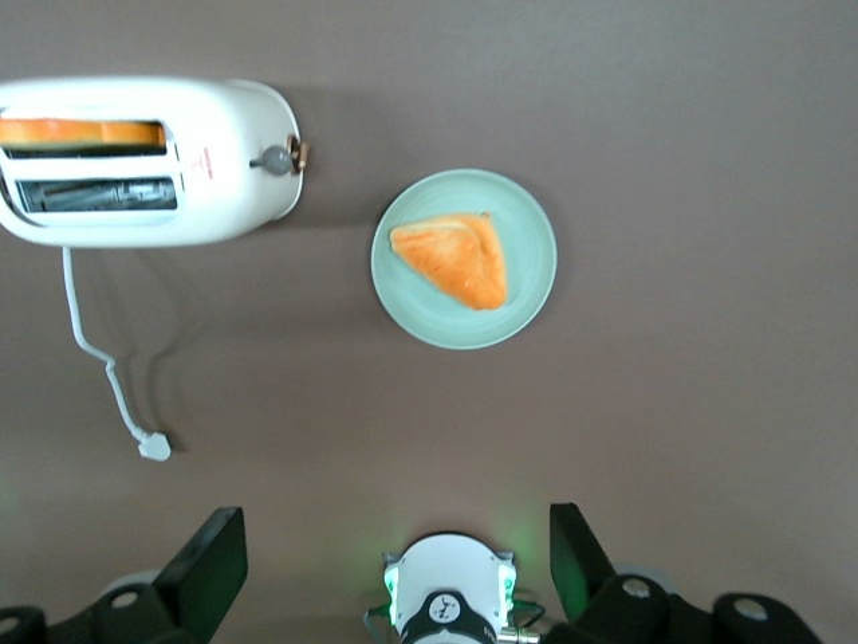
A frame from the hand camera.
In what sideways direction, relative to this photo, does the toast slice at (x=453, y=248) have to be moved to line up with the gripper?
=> left
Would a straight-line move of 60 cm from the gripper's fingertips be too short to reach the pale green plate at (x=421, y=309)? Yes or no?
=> no
